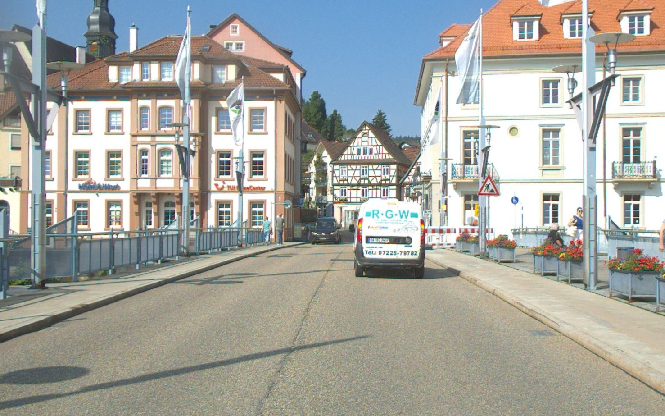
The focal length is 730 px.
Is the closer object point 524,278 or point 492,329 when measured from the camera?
point 492,329

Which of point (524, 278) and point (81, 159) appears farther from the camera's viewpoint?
point (81, 159)

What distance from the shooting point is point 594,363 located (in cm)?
756

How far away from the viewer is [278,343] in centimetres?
875

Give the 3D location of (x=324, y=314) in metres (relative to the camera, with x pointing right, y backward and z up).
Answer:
(-0.12, -11.19, -1.56)

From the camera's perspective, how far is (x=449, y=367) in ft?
24.2

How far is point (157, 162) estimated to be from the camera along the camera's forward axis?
5300 centimetres

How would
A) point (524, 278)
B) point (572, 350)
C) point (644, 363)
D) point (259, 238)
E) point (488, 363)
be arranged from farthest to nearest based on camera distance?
point (259, 238) → point (524, 278) → point (572, 350) → point (488, 363) → point (644, 363)

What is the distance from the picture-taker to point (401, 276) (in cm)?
1863

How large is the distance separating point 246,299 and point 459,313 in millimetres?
3987

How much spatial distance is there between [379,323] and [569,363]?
10.8ft

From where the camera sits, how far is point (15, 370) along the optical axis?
7.43 metres

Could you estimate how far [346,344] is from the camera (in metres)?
8.68

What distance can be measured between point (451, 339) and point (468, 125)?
114 feet

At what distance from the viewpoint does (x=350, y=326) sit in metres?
10.1

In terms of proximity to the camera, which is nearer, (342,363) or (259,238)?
(342,363)

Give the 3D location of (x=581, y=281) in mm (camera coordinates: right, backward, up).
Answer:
(5425, -15677, -1524)

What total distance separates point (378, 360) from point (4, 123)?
67.3 m

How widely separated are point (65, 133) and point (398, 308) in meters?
47.9

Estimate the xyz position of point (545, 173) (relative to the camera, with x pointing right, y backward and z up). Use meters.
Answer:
(12.34, -41.63, 1.91)

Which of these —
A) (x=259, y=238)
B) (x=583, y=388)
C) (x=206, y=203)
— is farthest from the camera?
(x=206, y=203)

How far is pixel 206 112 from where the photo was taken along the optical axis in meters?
53.6

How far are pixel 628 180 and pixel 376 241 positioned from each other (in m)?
27.4
